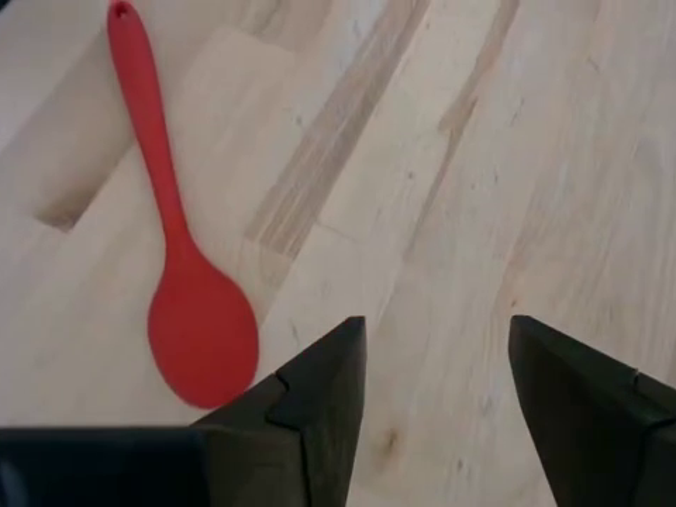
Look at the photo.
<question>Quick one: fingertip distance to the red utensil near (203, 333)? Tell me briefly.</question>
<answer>Distance is 11.9 centimetres.</answer>
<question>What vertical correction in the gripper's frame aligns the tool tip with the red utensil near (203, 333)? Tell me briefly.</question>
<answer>Shift 4.0 centimetres down.</answer>
